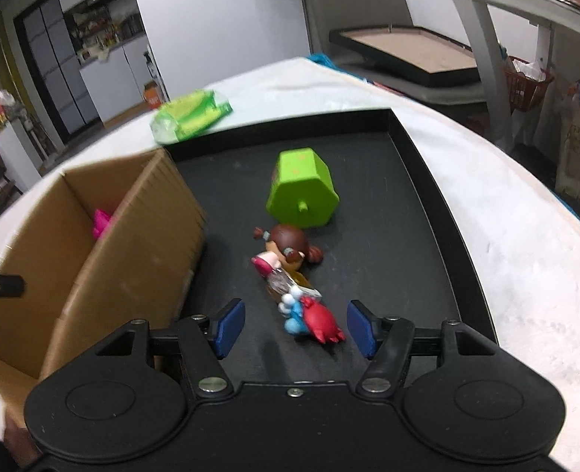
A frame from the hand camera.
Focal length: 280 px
In terms of depth, which comes first from the camera: the point at column 452, row 137 or the tray seen at column 417, row 230?
=> the tray seen at column 417, row 230
Measure the straight-line distance from the framed board seen at column 410, row 51 to the box seen at column 101, row 260. Don't use digits.
=> eighty centimetres
Between the tray seen at column 417, row 230 and the green toy block seen at column 302, row 189, how far is it? Don't use digits.
=> ten centimetres
Is the framed board seen at column 410, row 51 more remote from the camera than the box seen at column 101, row 260?
=> yes
